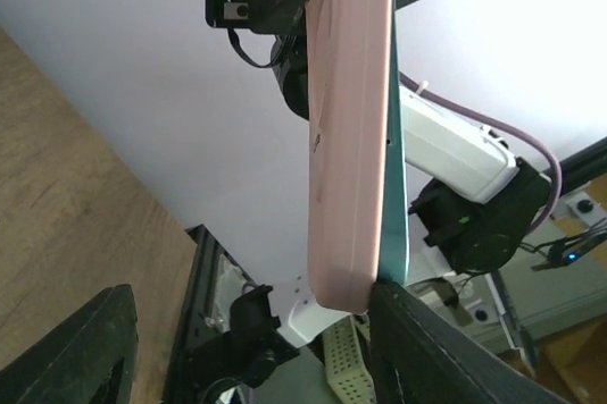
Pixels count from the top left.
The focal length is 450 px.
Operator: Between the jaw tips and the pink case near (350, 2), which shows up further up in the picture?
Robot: the pink case near (350, 2)
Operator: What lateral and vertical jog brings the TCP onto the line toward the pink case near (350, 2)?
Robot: right: 1.0 inches; up: 2.3 inches
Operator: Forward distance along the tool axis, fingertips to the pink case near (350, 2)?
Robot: ~1.7 inches
